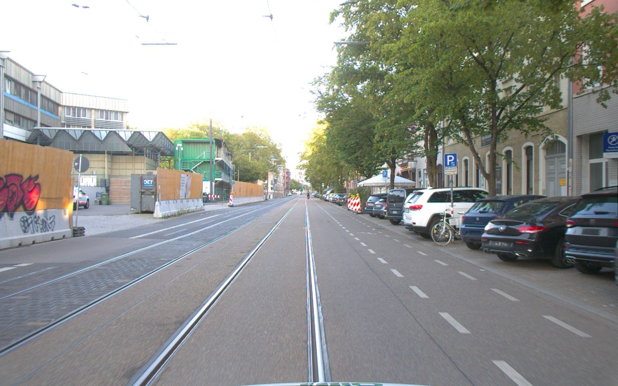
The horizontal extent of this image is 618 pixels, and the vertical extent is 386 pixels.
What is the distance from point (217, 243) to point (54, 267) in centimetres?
537

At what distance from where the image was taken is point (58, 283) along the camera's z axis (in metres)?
8.71

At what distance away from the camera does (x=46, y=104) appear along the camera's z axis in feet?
242

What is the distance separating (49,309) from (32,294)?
1332 millimetres

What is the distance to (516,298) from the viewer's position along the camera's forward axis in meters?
7.90

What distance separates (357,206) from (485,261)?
91.6ft

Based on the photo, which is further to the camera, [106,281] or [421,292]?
[106,281]

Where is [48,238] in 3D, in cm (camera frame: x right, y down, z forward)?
(-881, 154, 1726)

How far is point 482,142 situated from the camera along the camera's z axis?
31165mm

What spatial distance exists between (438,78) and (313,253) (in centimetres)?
720

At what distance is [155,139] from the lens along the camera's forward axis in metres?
68.3

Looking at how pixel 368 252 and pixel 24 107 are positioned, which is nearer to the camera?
pixel 368 252

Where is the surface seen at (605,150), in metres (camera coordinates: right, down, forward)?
(9.89, -1.26, 17.64)

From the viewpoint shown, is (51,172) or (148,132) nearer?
(51,172)

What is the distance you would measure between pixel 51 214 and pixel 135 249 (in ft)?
18.1

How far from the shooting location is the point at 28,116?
66.0m

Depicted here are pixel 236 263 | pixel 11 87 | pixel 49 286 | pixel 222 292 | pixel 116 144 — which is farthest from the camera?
pixel 116 144

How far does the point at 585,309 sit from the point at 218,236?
43.6 ft

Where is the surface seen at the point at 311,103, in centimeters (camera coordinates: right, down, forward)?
(-17, -544, 3435)

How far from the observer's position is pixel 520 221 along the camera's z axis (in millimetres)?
10963

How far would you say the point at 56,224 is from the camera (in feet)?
58.8

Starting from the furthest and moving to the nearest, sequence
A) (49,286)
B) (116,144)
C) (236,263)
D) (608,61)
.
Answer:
(116,144) > (608,61) > (236,263) > (49,286)

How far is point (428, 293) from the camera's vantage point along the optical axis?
811cm
